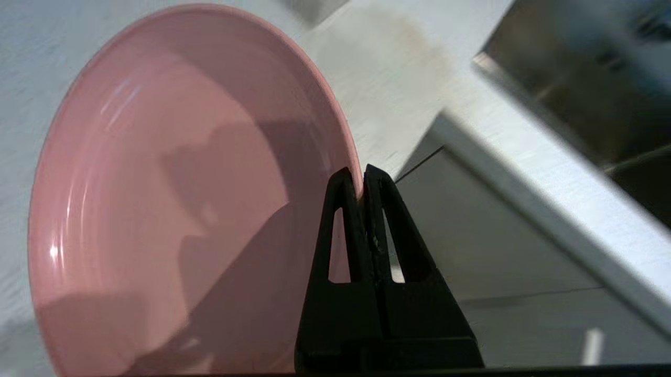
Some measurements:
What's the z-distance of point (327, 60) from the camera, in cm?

Depth: 37.5 cm.

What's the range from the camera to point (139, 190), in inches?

Somewhere near 7.6 in.

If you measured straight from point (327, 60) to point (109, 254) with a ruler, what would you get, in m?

Approximately 0.285 m.

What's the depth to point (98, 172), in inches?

Depth: 7.6 in.

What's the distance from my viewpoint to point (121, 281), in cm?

About 18.8 cm.

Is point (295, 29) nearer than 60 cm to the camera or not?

yes

